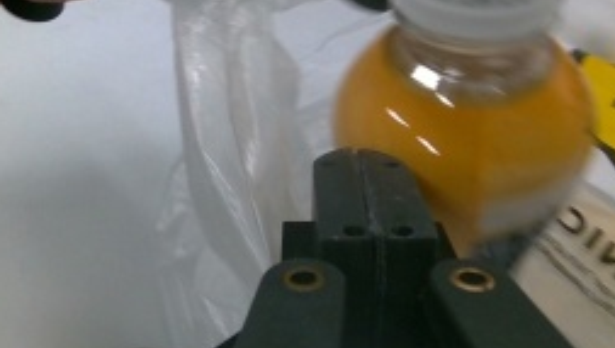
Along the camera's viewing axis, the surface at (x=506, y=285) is 6.9 cm out.
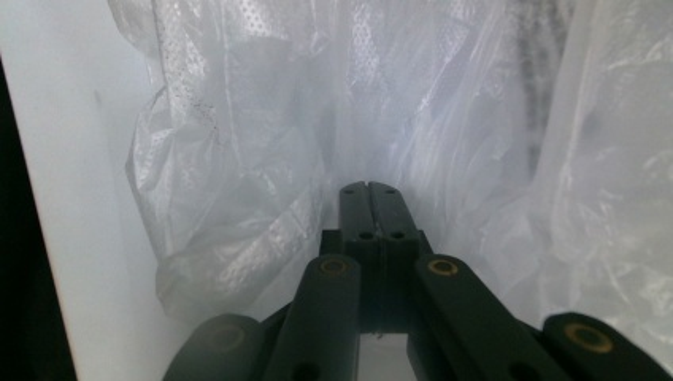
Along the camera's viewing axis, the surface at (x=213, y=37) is 10.7 cm out.
